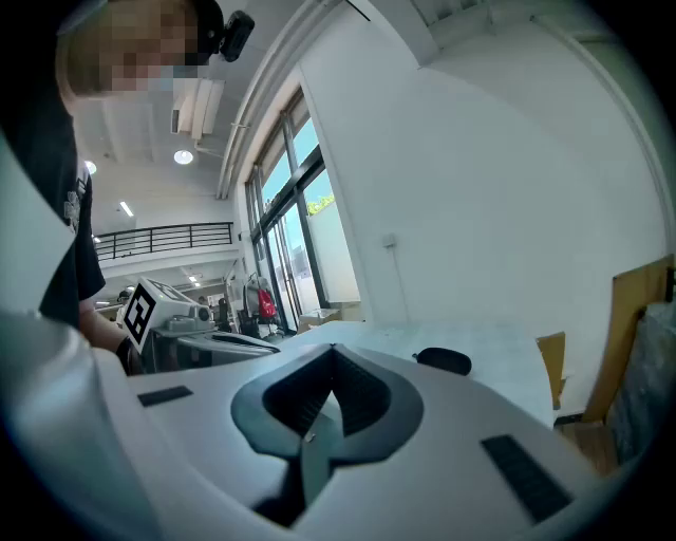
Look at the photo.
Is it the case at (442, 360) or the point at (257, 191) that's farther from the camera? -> the point at (257, 191)
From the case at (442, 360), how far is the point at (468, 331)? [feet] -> 0.8ft
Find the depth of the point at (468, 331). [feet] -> 1.6ft
